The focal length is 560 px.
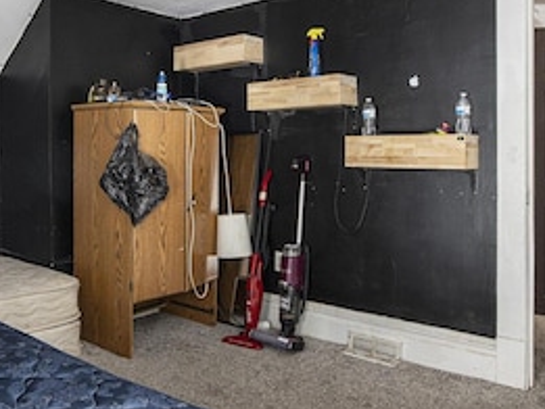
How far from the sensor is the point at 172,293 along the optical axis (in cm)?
362

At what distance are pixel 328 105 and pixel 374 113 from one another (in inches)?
10.9

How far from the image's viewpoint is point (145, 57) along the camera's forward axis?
13.4ft

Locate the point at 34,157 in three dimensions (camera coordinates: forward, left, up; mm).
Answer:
(3646, 1629, 323)

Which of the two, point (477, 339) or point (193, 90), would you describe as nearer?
point (477, 339)

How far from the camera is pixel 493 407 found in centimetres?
290

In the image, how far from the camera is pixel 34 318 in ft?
9.92

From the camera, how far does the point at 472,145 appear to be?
3.13m

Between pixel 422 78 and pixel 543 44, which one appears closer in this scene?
pixel 422 78

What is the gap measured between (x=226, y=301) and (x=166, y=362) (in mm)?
850

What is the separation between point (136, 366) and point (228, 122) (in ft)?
6.12

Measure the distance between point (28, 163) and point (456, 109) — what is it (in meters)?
2.73

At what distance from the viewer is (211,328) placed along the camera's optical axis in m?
3.92

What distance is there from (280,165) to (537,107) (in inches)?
83.5

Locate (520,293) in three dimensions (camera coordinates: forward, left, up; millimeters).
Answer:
(3136, -1245, -440)

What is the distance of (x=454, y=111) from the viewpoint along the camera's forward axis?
10.6 feet

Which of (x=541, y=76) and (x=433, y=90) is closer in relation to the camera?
(x=433, y=90)

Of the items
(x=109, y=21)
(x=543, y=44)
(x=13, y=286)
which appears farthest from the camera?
(x=543, y=44)

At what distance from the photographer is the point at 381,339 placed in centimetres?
355

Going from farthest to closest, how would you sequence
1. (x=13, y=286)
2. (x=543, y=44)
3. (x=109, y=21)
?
1. (x=543, y=44)
2. (x=109, y=21)
3. (x=13, y=286)

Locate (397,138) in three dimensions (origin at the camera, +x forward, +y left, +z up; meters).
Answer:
(3.31, -0.69, 0.39)

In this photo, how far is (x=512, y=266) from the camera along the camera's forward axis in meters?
3.14

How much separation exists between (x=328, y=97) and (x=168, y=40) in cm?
154
